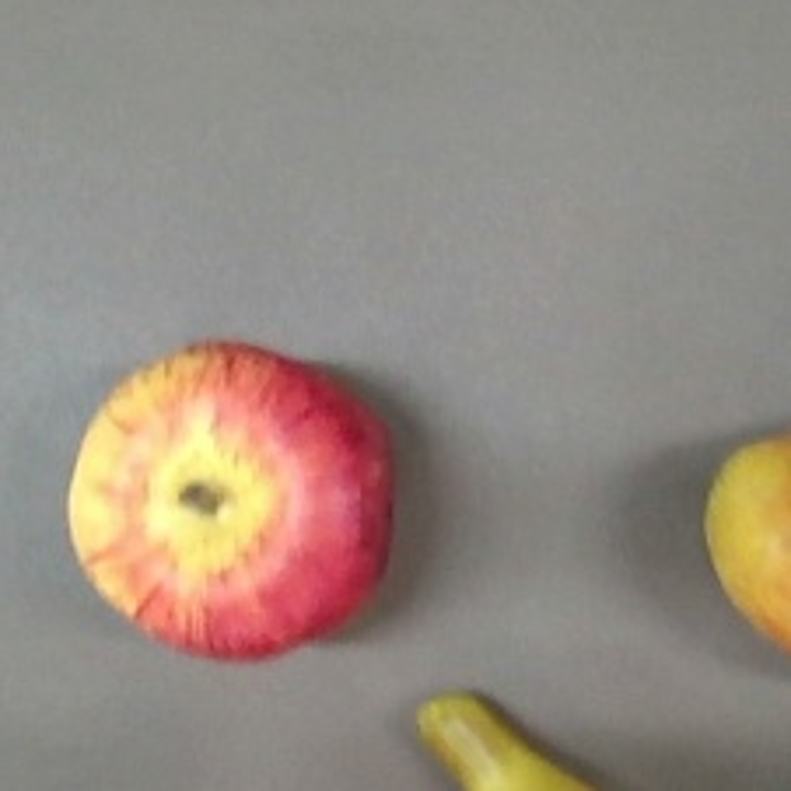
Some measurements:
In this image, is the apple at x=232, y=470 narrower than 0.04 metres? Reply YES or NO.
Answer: NO
